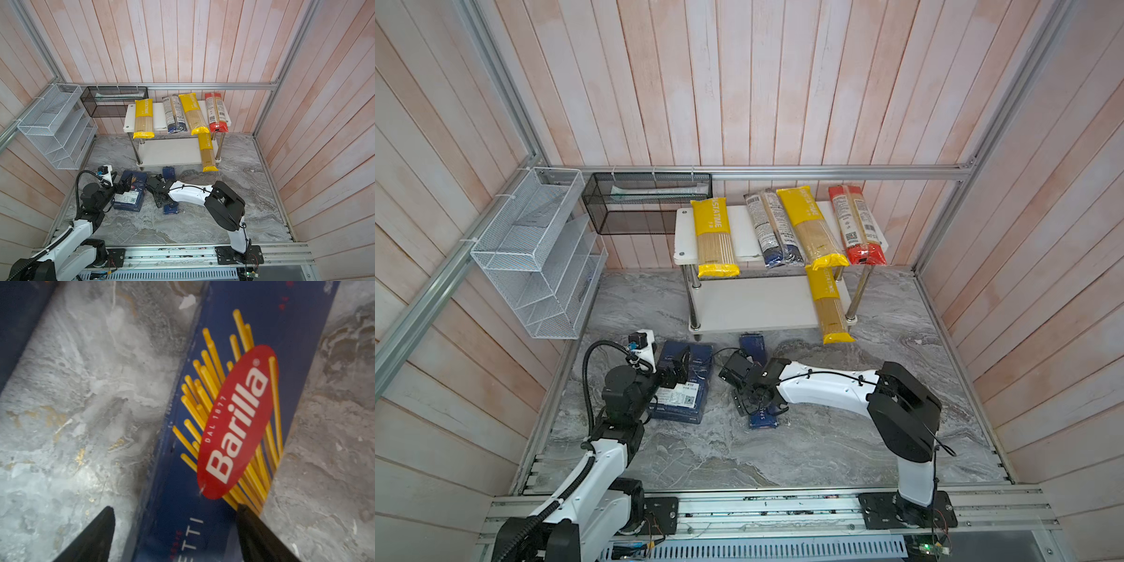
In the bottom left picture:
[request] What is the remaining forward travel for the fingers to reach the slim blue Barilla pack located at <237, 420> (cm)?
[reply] 1.9 centimeters
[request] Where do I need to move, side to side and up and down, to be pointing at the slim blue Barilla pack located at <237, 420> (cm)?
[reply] right: 3.3 centimeters, then up: 4.9 centimeters
